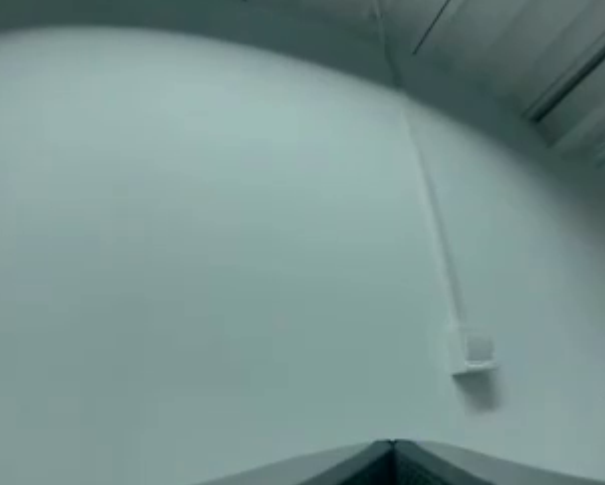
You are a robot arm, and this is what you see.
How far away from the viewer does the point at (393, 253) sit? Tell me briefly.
Around 22.4 inches.

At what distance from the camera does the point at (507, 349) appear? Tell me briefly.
Estimated at 19.9 inches.

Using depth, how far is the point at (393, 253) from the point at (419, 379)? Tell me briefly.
Close to 9.7 inches.

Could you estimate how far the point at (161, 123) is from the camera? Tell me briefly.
24.0 inches or so.

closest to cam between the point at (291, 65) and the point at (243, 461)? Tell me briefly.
the point at (243, 461)

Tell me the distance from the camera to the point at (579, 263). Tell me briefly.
Depth: 30.3 inches.

